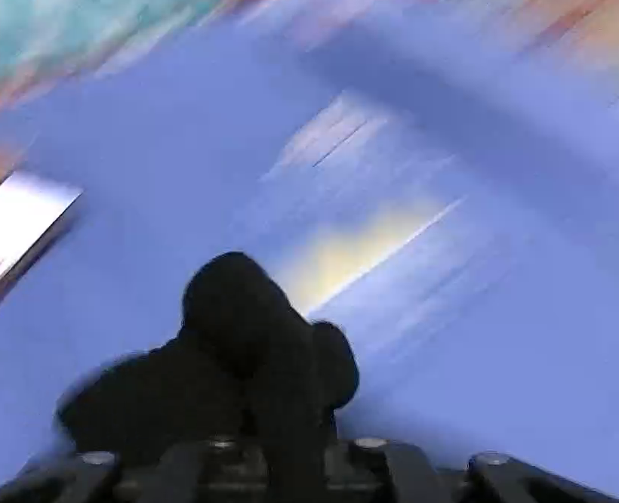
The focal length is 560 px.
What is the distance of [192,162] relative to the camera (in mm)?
521

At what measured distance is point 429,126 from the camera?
584mm

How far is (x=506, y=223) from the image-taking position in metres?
0.455

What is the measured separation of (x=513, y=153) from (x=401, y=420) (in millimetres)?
332

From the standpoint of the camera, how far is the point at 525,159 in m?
0.533

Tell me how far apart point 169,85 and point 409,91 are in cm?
27.1

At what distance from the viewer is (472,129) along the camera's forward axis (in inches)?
22.44

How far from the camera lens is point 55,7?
0.663m

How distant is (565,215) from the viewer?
47.1 cm

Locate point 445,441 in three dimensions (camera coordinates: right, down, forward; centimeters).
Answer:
(7.2, 9.8, 29.5)

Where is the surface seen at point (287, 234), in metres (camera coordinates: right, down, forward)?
(-0.016, -0.012, 0.434)

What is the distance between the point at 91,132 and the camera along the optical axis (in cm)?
57.7

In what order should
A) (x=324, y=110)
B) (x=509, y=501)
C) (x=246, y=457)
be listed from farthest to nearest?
1. (x=324, y=110)
2. (x=246, y=457)
3. (x=509, y=501)

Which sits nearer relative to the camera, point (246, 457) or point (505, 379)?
point (246, 457)

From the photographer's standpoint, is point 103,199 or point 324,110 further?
point 324,110

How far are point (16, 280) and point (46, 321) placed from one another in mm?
56

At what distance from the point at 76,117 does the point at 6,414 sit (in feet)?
1.291

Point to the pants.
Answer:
(260, 343)
